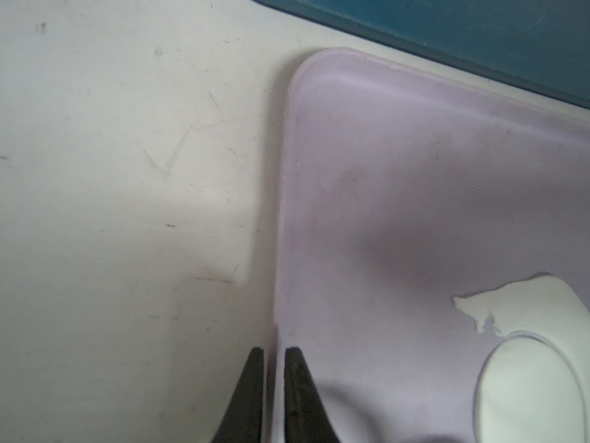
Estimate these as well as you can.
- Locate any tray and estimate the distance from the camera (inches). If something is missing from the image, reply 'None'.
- (x=384, y=154), 5 inches
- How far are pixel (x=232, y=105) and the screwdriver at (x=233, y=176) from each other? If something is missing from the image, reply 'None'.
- None
